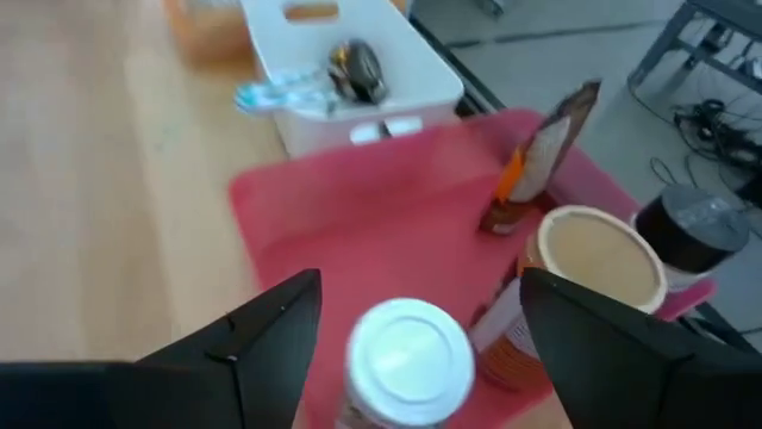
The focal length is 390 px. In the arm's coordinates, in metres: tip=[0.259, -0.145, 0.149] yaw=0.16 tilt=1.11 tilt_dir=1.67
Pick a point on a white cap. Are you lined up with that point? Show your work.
White cap: at (408, 350)
Spot straight below the gripper: (397, 341)
Error right in the image ≈ 0.004 m
Error up in the image ≈ -0.004 m
Image right, in the arm's axes = (cos(yaw), sin(yaw)) = (cos(0.16), sin(0.16)) = (0.987, 0.159)
Image up, in the arm's axes = (-sin(yaw), cos(yaw)) = (-0.159, 0.987)
Move = error right × image right + error up × image up = 0.004 × (0.987, 0.159) + (-0.004) × (-0.159, 0.987) = (0.005, -0.003) m
Target = tip + move = (0.259, -0.145) + (0.005, -0.003) = (0.264, -0.148) m
Length of the move = √(0.005² + (-0.003)²) = 0.006 m
Lined up (within 0.02 m)? 0.006 < 0.02, so yes
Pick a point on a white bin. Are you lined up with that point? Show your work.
White bin: at (294, 43)
Spot straight below the gripper: (397, 341)
Error right in the image ≈ -0.093 m
Error up in the image ≈ 0.337 m
Image right, in the arm's axes = (cos(yaw), sin(yaw)) = (cos(0.16), sin(0.16)) = (0.987, 0.159)
Image up, in the arm's axes = (-sin(yaw), cos(yaw)) = (-0.159, 0.987)
Move = error right × image right + error up × image up = -0.093 × (0.987, 0.159) + 0.337 × (-0.159, 0.987) = (-0.145, 0.318) m
Target = tip + move = (0.259, -0.145) + (-0.145, 0.318) = (0.114, 0.173) m
Length of the move = √((-0.145)² + 0.318²) = 0.349 m
Lined up (within 0.02 m)? 0.349 ≥ 0.02, so no
